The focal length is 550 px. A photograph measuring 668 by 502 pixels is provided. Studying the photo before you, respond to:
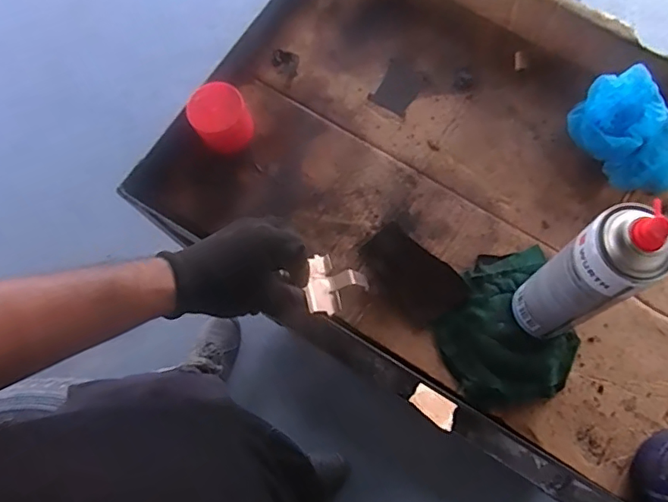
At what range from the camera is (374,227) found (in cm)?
62.5

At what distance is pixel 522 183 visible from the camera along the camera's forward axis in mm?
628

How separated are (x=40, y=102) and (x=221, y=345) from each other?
3.139 ft

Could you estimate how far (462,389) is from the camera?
0.567m

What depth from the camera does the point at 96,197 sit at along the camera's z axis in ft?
5.366

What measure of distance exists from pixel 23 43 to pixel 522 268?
1778 millimetres

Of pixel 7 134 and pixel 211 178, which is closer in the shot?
pixel 211 178

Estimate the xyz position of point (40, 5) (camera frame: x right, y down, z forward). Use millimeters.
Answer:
(-929, -776, 1838)

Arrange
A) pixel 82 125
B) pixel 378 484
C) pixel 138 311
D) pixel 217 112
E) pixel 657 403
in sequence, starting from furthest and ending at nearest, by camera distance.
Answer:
pixel 82 125, pixel 378 484, pixel 217 112, pixel 657 403, pixel 138 311

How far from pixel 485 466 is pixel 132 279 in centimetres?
119.7

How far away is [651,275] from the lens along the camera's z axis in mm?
389

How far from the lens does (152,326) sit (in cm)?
136.9

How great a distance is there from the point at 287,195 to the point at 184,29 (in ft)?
4.081

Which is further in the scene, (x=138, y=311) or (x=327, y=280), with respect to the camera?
(x=327, y=280)

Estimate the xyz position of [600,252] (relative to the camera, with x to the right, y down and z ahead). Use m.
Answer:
(0.204, 0.001, 0.409)

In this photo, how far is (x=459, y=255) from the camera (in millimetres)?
609

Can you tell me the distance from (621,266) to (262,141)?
1.424 feet

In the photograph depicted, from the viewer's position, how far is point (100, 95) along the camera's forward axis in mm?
1688

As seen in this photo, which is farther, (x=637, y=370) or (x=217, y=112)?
(x=217, y=112)

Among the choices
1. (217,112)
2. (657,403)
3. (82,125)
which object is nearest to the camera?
(657,403)

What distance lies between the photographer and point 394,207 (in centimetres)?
63.0

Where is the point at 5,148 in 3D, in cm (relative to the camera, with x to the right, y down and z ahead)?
(-94.5, -29.3, 165.6)

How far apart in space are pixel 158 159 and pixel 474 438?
0.984 m
